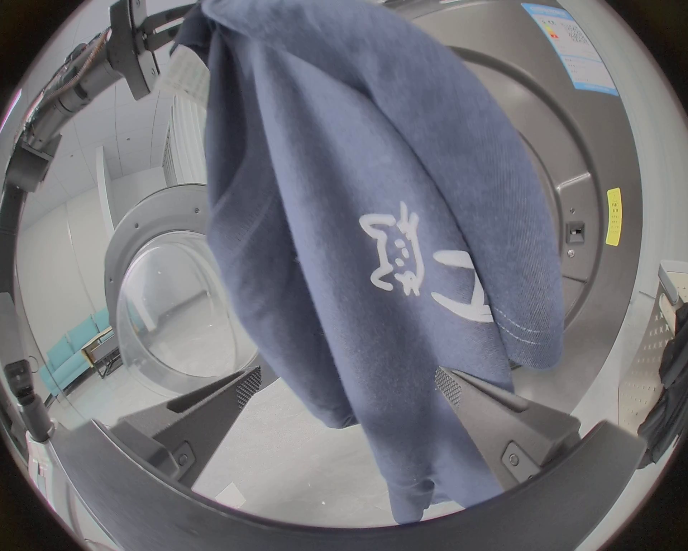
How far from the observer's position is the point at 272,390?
0.635 meters

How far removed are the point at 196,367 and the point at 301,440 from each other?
0.360m

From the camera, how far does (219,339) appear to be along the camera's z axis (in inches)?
12.35

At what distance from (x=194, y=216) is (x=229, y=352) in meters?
0.261

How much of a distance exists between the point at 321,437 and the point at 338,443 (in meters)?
0.056

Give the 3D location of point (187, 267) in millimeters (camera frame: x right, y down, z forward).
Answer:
(-274, -12, 266)

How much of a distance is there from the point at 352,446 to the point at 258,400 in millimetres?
421

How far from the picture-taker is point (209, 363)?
0.311 metres

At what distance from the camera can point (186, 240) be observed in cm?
25.2

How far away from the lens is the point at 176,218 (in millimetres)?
237

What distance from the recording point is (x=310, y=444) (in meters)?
0.402

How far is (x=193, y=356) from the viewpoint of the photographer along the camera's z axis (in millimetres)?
299

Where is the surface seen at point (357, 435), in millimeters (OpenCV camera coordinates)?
(33, 435, 406)

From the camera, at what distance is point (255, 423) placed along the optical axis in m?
0.499

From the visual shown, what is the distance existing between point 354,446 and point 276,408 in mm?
321

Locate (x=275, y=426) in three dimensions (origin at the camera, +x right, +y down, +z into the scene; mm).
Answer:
(-225, 491, 477)

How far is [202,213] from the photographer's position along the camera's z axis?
0.251 m

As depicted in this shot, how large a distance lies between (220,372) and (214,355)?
0.043 m
